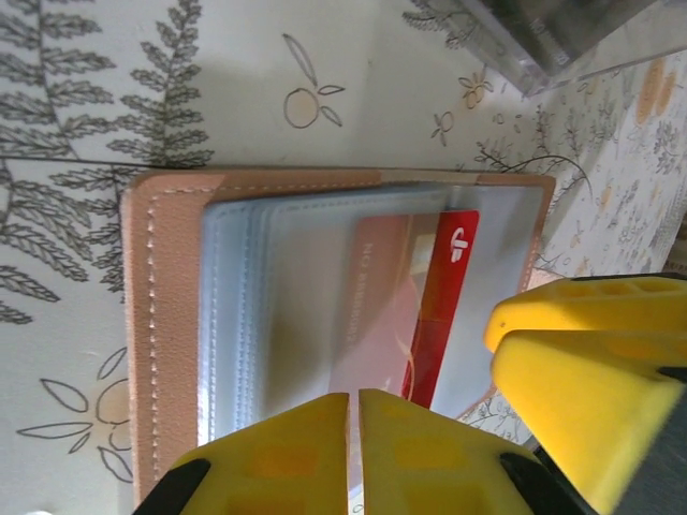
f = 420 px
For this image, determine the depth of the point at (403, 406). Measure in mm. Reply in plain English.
It's 80 mm away.
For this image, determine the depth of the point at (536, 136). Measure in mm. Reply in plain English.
It's 162 mm away.
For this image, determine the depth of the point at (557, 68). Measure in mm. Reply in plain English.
It's 131 mm away.
